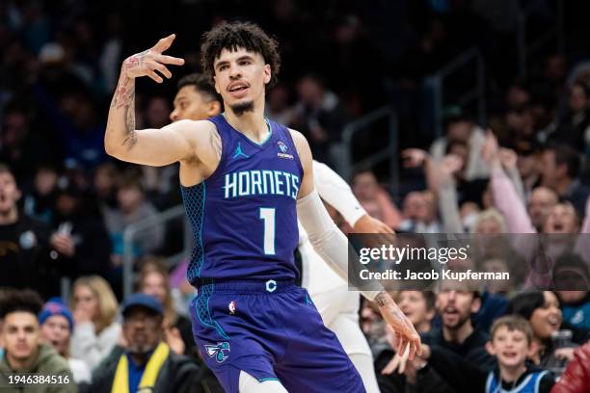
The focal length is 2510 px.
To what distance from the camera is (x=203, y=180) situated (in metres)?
12.1

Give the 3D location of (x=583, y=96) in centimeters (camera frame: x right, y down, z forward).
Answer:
(277, -96, 2407)

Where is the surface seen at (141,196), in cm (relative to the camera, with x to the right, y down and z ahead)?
(-160, -1, 2608)

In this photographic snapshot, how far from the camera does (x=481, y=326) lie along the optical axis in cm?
1778

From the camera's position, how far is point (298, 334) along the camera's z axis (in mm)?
11969

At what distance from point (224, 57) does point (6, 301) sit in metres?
6.35

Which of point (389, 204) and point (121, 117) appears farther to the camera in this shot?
point (389, 204)

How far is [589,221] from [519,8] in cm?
1040

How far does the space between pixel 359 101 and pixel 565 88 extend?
11.0ft

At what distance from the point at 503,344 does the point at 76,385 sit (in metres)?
3.04

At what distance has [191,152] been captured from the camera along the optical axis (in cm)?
1195

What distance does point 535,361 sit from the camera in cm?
1653

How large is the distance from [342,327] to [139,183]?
11.3 m

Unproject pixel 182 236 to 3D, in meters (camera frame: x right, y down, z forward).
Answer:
(-1.18, 0.42, 26.23)

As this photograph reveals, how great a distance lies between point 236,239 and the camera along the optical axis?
11962mm

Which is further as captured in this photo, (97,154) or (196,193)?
(97,154)

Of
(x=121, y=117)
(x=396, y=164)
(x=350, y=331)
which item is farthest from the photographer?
(x=396, y=164)

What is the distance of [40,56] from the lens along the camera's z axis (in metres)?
31.9

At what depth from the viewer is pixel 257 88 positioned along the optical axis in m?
12.5

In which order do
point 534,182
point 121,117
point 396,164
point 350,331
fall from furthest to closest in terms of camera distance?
point 396,164
point 534,182
point 350,331
point 121,117

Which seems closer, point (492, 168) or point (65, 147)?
point (492, 168)

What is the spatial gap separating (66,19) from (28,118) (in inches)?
170

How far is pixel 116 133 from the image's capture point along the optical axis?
1138 centimetres
